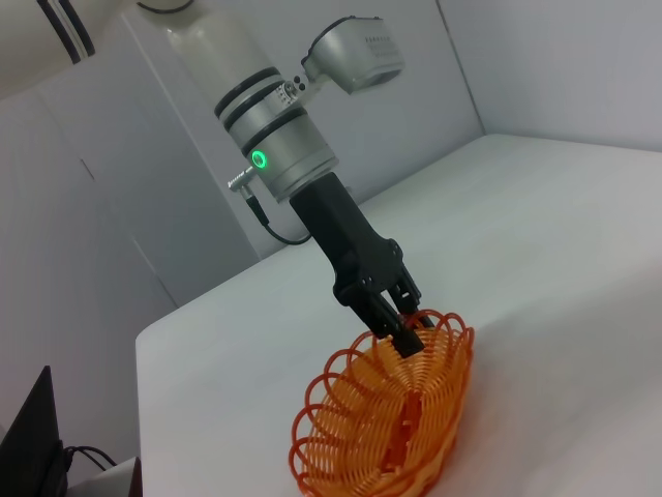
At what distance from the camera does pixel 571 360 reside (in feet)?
1.402

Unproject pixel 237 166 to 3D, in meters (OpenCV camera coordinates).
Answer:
(-0.136, -0.114, 0.848)

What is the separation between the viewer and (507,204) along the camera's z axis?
68.9 cm

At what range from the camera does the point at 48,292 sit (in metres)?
1.203

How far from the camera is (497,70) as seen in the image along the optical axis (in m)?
0.821

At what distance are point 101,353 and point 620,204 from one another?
1.043 m

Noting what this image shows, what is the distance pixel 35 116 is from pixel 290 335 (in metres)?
0.739

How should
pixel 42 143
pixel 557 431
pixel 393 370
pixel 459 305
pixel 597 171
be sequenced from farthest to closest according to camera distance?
pixel 42 143
pixel 597 171
pixel 459 305
pixel 393 370
pixel 557 431

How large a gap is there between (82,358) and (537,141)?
961 millimetres

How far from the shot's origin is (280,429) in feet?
1.672

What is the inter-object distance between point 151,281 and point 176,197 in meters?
0.181

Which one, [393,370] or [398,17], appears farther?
[398,17]

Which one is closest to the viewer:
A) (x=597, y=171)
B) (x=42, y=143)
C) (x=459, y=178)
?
(x=597, y=171)

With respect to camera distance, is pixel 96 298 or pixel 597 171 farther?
pixel 96 298

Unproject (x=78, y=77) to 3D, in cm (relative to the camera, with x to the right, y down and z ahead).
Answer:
(-45.4, -30.3, 110.6)

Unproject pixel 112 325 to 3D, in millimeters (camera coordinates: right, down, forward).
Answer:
(-452, 151, 1264)

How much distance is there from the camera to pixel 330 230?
0.411 m

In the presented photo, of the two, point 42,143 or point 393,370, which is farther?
point 42,143

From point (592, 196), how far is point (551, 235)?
70 millimetres

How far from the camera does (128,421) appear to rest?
133.9 centimetres

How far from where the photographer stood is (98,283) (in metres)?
1.229

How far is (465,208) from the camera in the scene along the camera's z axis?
2.386 feet

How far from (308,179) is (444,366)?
0.510 ft
